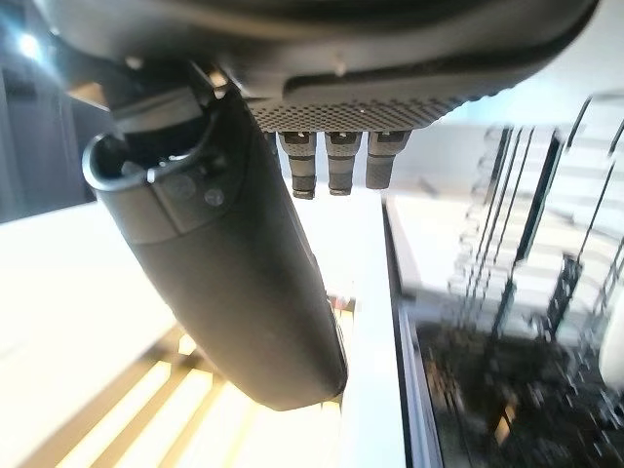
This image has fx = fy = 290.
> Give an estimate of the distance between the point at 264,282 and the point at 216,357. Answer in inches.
1.1 inches
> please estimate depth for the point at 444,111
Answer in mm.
71 millimetres
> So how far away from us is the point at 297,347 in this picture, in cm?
7.7 centimetres
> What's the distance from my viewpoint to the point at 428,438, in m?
0.288 metres
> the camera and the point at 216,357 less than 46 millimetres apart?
no
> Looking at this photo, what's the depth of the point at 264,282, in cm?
6.6 centimetres
